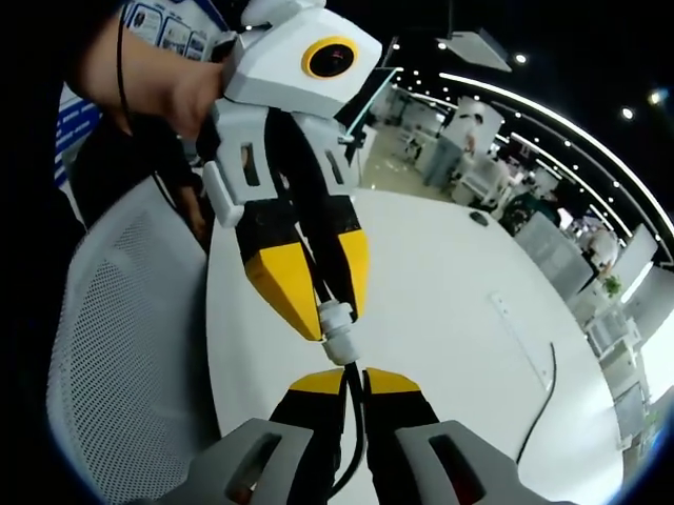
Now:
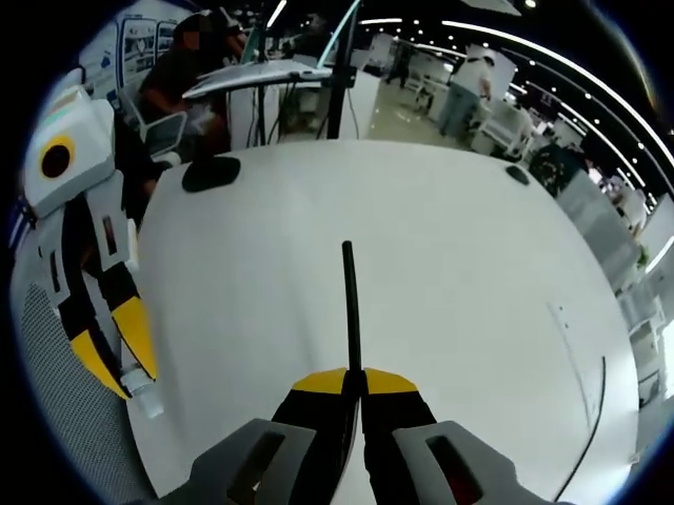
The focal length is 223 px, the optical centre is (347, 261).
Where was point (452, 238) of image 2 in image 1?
[419, 251]
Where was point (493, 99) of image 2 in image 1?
[476, 152]
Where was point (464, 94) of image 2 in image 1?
[451, 147]
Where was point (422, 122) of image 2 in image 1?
[409, 172]
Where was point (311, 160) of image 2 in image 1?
hidden
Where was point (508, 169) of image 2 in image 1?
[471, 214]
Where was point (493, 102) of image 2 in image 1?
[476, 155]
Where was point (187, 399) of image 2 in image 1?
[270, 310]
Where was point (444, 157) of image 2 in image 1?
[421, 204]
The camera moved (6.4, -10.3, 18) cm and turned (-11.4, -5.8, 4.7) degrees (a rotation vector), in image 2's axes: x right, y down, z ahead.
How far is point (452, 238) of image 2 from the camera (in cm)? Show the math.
Same point in image 1: (419, 251)
Lens distortion: too large to triangulate
Estimated depth ≈ 29.3 cm
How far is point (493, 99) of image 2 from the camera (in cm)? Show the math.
Same point in image 1: (476, 152)
Lens distortion: too large to triangulate
Estimated depth ≈ 173.8 cm
